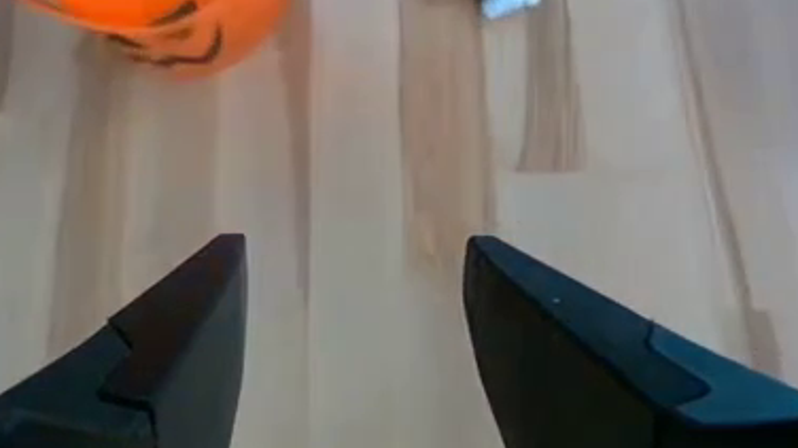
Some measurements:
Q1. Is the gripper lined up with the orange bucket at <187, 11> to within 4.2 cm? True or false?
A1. false

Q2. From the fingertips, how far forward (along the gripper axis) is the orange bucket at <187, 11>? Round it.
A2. 18 cm

